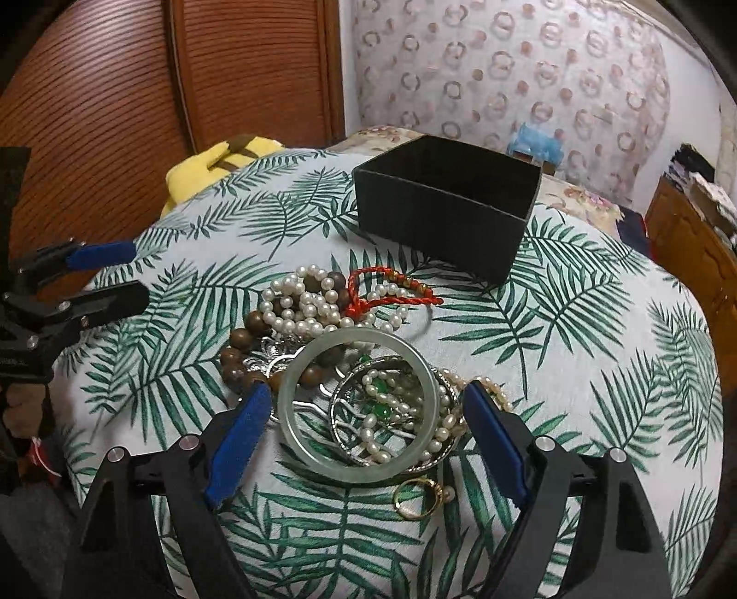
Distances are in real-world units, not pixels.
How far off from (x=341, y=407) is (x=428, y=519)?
7.1cm

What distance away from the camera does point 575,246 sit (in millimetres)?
218

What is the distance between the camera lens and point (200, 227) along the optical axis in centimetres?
26.5

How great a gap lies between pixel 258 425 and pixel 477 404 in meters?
0.084

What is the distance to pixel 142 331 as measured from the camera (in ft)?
0.576

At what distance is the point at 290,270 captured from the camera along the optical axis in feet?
0.679

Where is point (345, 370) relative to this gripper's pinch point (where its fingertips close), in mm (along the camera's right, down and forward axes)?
(-12, -6, 16)

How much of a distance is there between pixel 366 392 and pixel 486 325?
8.8 centimetres

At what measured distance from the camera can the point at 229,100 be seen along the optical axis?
0.674 m

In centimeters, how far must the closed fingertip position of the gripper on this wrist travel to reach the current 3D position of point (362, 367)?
1.2

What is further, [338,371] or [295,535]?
[338,371]

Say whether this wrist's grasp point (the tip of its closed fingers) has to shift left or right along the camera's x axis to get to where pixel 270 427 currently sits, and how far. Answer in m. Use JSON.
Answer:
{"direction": "left", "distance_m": 0.051}

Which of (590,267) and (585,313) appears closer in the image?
(585,313)

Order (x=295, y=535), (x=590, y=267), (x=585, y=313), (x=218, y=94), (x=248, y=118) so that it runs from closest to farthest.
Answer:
(x=295, y=535), (x=585, y=313), (x=590, y=267), (x=218, y=94), (x=248, y=118)

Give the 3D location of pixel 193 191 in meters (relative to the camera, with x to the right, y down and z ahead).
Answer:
(-0.368, -0.252, 0.482)

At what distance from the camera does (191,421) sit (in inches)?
5.17

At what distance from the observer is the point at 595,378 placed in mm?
134

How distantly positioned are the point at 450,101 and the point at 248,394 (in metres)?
2.170

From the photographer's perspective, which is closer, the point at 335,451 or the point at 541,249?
the point at 335,451

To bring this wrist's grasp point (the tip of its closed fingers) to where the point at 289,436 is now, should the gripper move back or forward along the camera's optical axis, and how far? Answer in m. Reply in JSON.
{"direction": "back", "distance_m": 0.018}

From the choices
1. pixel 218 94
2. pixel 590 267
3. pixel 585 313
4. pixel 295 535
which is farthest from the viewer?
pixel 218 94

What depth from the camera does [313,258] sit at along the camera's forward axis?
214 millimetres

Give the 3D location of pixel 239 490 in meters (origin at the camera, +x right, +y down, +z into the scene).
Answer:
(-0.063, 0.088, 0.109)

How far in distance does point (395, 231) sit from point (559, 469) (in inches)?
7.53

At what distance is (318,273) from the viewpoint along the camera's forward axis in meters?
0.166

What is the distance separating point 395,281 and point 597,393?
0.157 meters

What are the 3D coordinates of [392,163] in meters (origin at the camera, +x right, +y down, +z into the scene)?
(0.023, -0.131, 0.228)
